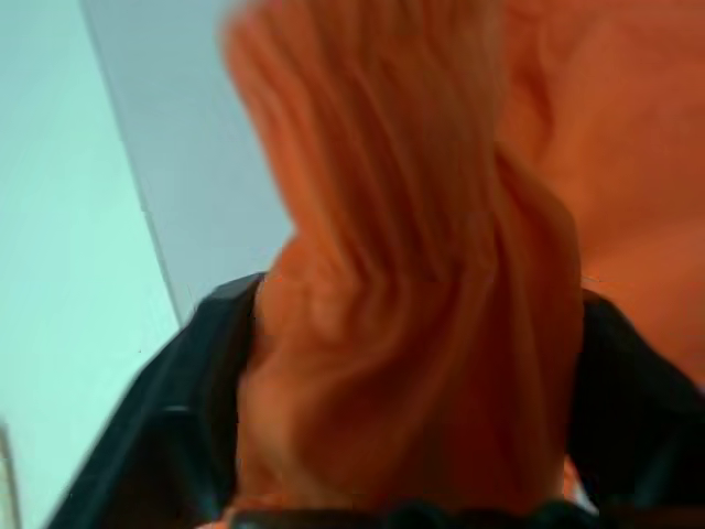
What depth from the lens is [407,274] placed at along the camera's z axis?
0.06m

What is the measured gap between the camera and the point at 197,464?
0.06 metres

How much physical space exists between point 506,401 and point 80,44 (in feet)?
1.40

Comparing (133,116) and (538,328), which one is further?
(133,116)

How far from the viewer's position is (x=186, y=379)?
0.205 feet

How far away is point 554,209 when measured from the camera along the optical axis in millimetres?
73

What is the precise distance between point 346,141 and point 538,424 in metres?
0.05

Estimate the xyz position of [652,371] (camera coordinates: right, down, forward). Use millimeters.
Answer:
(45, 16, 64)

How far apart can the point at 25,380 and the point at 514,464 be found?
0.41 m

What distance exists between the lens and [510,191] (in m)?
0.07

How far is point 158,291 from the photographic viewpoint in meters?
0.29

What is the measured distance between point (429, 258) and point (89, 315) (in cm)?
33.4

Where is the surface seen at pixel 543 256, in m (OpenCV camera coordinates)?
(0.032, -0.002, 0.071)

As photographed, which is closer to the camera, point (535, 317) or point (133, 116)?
point (535, 317)

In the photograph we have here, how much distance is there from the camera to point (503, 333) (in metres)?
0.07

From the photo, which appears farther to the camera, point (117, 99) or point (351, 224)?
point (117, 99)

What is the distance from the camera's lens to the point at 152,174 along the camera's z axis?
0.30 metres

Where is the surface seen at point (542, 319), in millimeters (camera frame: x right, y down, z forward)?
(31, 9, 70)

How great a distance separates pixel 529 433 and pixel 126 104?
35.3 centimetres

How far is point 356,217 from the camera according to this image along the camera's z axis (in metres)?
0.06
